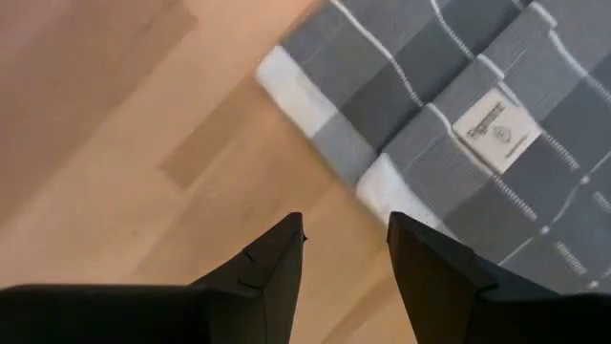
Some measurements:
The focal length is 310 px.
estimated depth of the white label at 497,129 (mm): 140
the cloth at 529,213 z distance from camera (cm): 14
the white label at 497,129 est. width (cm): 3
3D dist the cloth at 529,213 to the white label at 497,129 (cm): 4
